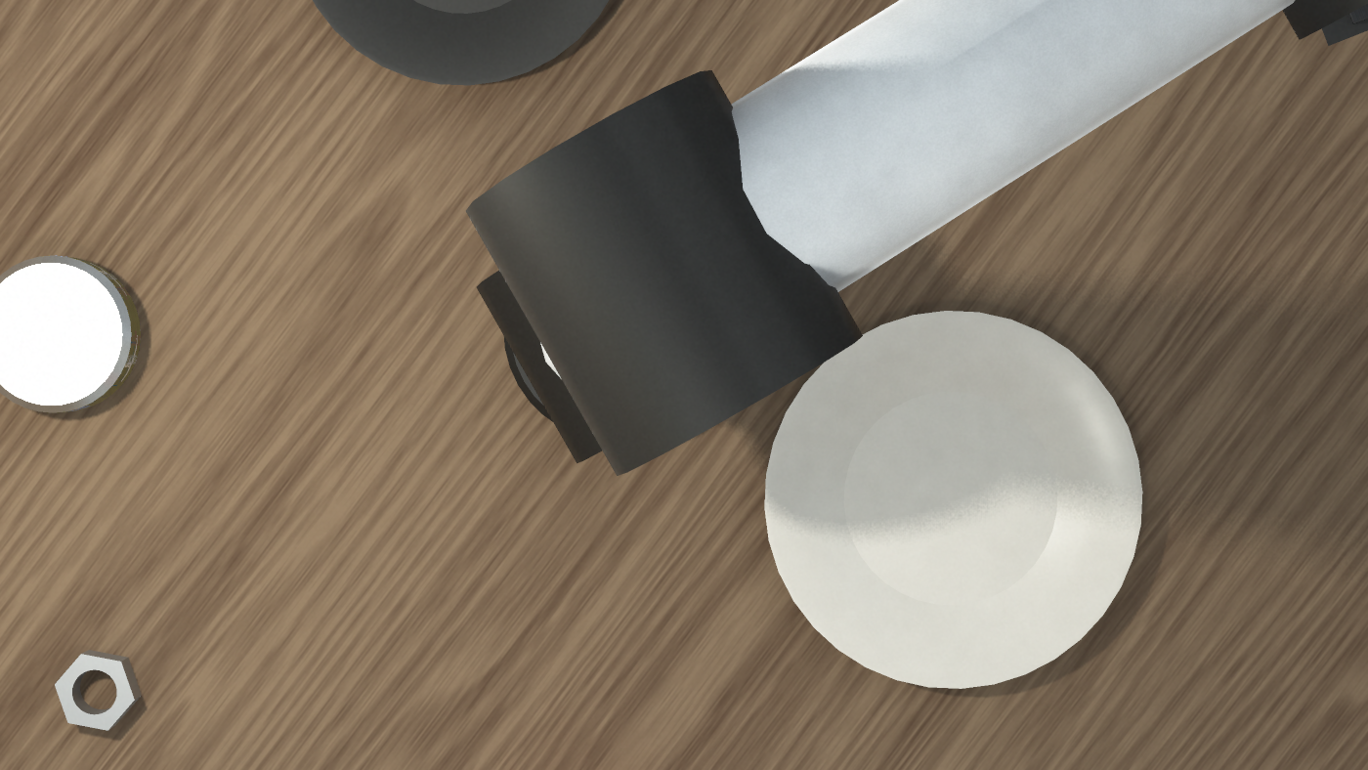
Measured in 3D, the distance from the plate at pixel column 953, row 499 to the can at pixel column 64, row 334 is 0.5 m.
